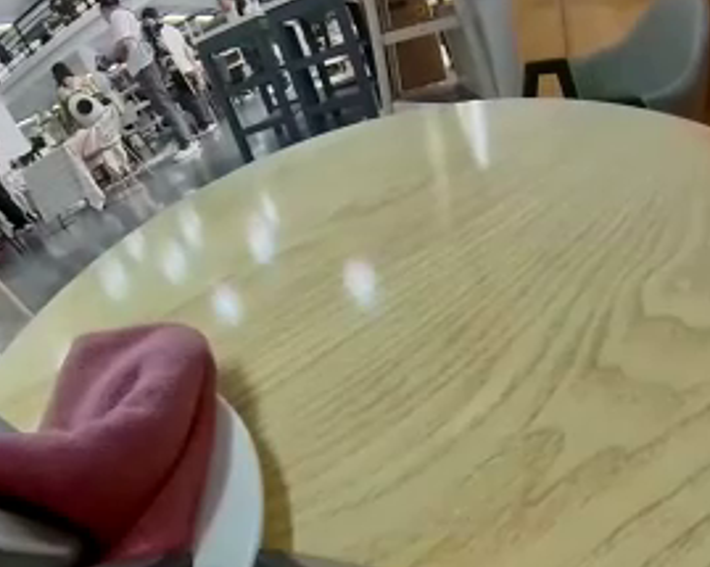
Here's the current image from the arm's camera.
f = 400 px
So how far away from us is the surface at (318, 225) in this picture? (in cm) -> 26.3cm
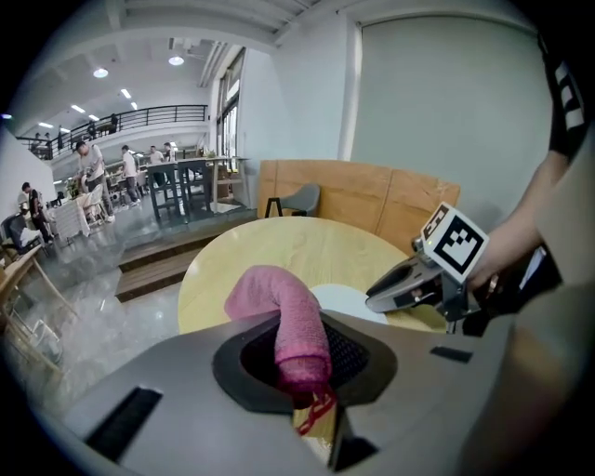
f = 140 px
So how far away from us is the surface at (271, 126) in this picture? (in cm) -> 150.6cm
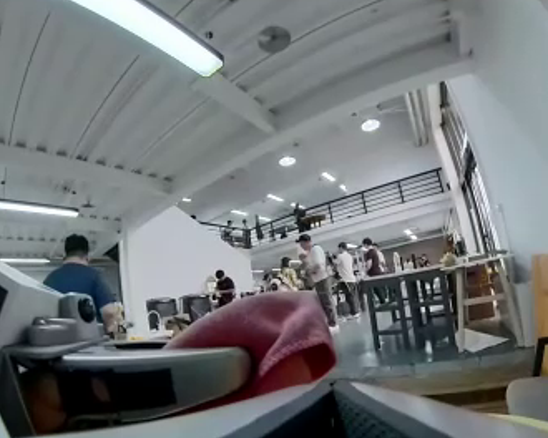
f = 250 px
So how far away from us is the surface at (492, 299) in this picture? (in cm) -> 136.6cm
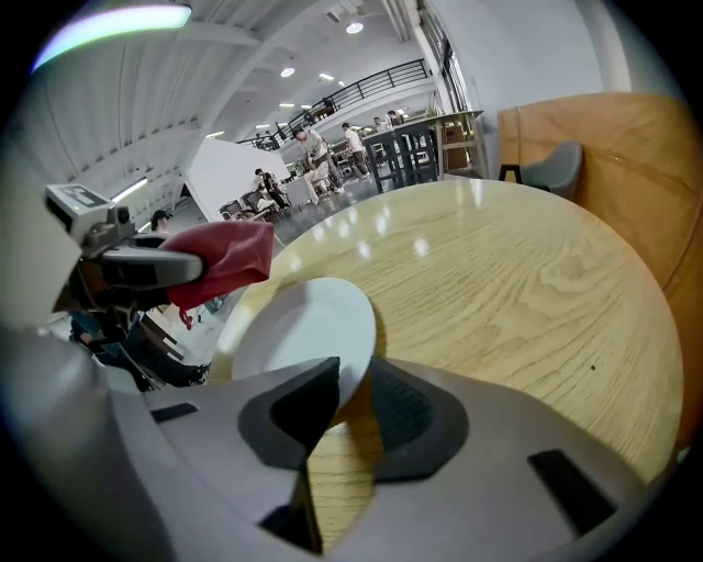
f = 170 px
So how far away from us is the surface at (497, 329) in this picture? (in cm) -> 9.0cm
